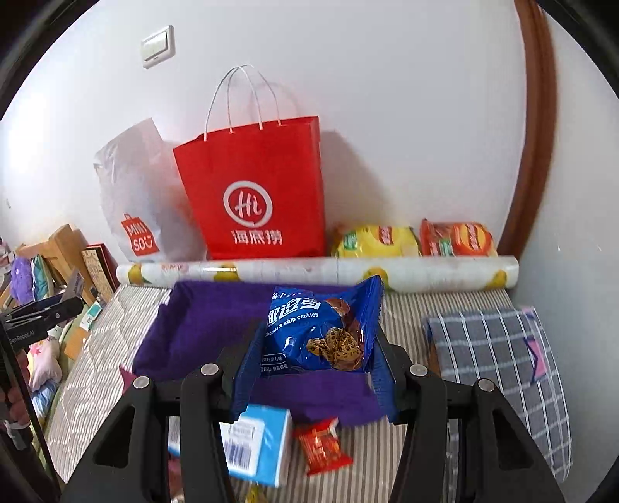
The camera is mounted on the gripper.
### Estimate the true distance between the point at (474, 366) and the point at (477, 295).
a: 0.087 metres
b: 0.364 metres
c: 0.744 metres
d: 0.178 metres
d

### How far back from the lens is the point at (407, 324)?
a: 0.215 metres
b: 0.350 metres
b

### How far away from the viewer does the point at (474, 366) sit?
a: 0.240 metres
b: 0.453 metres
a

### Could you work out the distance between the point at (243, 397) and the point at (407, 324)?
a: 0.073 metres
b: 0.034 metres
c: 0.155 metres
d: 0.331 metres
d

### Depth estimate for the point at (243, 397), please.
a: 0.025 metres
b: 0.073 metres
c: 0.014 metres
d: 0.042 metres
b

